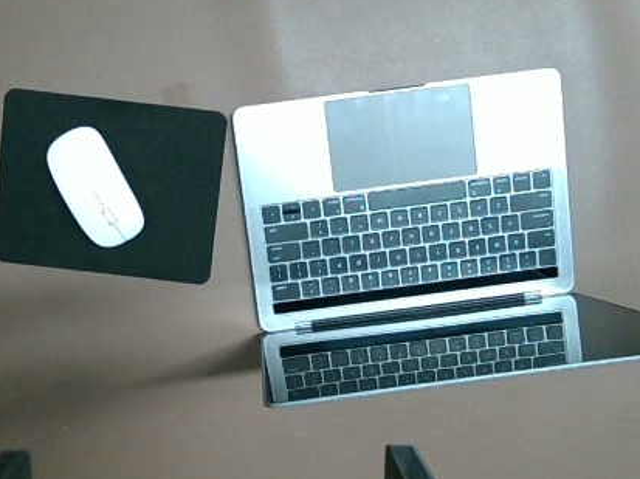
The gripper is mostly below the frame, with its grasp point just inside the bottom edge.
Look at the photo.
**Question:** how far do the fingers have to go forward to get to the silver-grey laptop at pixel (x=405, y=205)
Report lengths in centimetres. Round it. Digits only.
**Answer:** 40

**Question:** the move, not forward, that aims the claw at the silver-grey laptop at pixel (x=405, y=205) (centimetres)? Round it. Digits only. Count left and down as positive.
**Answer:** (-15, -5)

